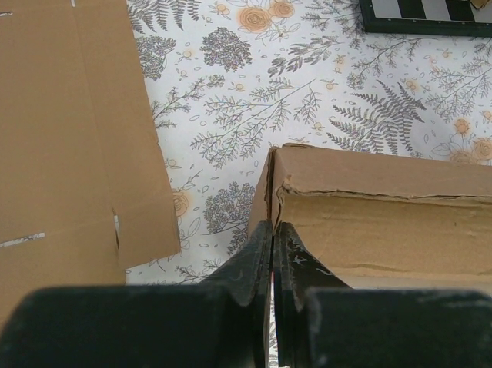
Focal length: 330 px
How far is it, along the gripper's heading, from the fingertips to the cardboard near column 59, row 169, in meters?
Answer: The along-axis distance from the fingertips to the cardboard near column 59, row 169 works out to 0.136 m.
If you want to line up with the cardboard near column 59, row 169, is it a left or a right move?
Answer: To bring the tool in line with the cardboard near column 59, row 169, nudge it left.
